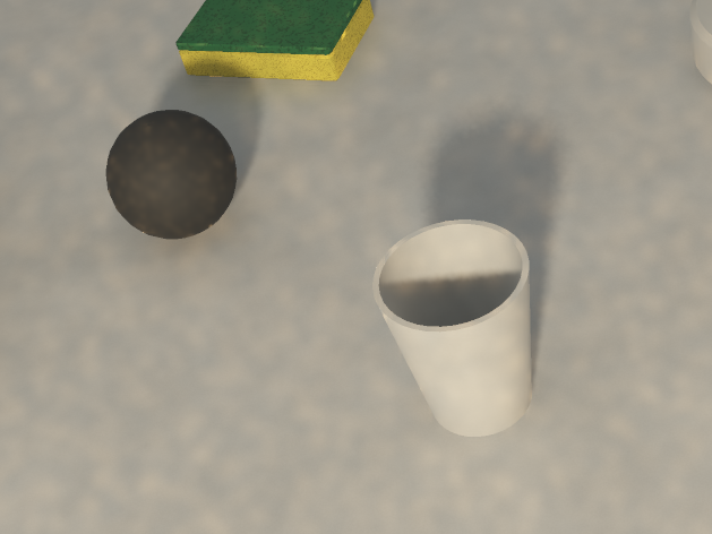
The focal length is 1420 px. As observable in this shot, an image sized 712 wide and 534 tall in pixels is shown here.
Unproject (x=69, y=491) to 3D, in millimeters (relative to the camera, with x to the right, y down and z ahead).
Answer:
(-142, 111, 709)

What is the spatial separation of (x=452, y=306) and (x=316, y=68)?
275mm

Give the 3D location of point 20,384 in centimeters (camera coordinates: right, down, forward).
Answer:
(-18.1, 6.3, 77.3)

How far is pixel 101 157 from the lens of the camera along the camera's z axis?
90.9 cm

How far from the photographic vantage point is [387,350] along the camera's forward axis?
729 millimetres

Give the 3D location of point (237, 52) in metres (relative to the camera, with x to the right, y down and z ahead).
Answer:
(-0.077, -0.139, 0.924)

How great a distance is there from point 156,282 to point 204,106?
162 millimetres

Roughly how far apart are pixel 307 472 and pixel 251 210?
0.206 metres

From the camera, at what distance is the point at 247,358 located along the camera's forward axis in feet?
2.455

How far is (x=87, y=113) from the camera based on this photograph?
949 mm

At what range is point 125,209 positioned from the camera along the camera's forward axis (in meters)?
0.798

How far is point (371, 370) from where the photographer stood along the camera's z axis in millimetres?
721

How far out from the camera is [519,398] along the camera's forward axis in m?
0.665

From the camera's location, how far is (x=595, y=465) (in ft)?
2.120

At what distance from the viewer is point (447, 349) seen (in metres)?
0.620
